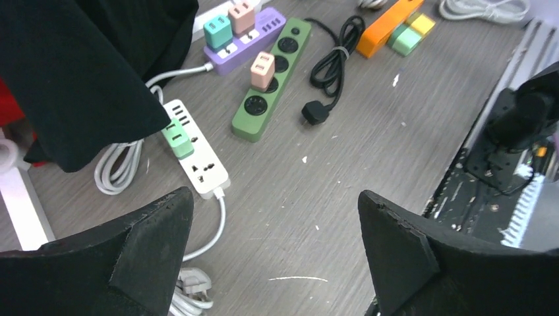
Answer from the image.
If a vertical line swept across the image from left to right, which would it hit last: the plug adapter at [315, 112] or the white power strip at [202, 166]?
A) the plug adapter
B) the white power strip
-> A
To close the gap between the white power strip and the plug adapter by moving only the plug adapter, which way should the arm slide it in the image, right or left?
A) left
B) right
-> A
